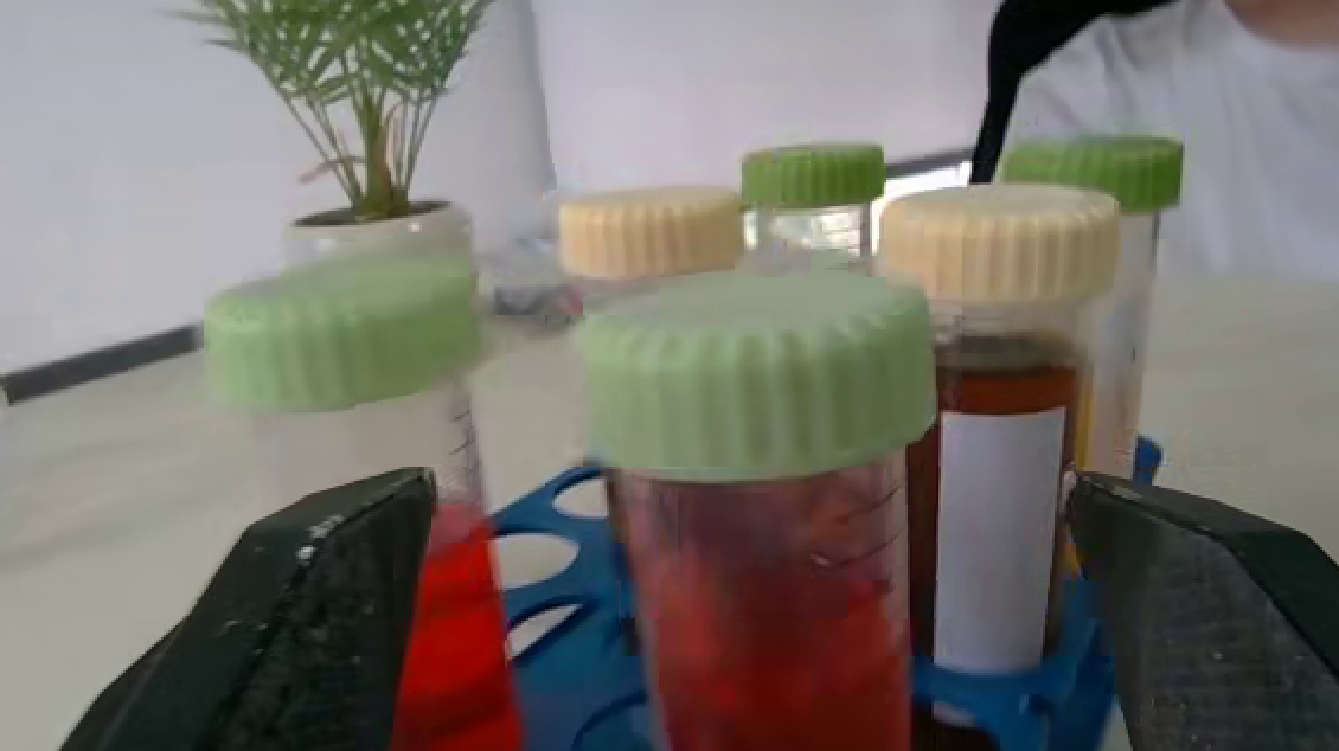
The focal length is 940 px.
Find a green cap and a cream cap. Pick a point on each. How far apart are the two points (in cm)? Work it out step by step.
Green cap: at (724, 380), depth ≈ 7.9 cm
Cream cap: at (982, 245), depth ≈ 13.6 cm
Offset across the image ≈ 4.7 cm
Depth offset = 13.6 - 7.9 = 5.7 cm
Total distance = √(offset across the image² + depth offset²) = √(4.7² + 5.7²) = 7.4 cm
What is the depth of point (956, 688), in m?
0.15
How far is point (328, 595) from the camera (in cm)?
7.2
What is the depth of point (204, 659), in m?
0.06
